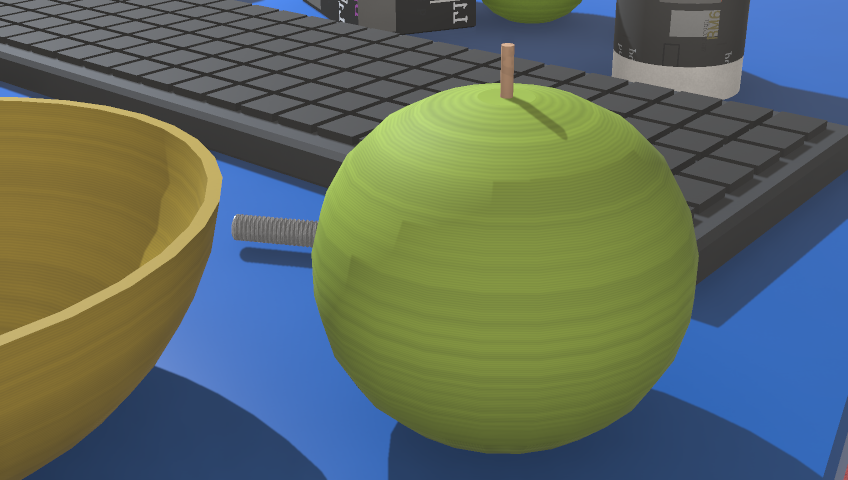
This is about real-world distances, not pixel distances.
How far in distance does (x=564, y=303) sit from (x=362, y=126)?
7.43 inches

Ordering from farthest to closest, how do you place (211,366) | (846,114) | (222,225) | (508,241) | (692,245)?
(846,114)
(222,225)
(211,366)
(692,245)
(508,241)

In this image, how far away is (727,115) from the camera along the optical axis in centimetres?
37.3

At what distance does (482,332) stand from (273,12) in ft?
1.189

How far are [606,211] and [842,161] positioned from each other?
19.9 centimetres

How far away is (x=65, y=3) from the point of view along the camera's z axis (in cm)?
54.1

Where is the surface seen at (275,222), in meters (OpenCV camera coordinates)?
(-0.042, -0.005, 0.314)

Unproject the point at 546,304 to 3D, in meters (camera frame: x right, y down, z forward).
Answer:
(0.021, 0.011, 0.188)

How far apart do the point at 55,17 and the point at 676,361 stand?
1.221 ft

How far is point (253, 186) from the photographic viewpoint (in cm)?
36.3

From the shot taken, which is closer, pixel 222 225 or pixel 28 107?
pixel 28 107

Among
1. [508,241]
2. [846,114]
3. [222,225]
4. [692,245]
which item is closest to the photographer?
[508,241]

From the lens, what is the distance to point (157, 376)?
25.6 cm

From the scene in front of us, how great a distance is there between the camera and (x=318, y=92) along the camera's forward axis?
0.401m

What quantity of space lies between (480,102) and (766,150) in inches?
6.45

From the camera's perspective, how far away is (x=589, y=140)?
0.201 meters

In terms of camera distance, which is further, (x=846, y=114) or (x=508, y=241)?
(x=846, y=114)

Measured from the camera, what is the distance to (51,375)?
177 millimetres

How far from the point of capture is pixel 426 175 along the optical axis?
19.6 centimetres

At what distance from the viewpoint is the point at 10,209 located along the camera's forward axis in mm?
279

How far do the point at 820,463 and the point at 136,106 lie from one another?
285 mm

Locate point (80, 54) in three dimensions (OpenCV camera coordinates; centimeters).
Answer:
(-14.2, -7.6, 45.1)
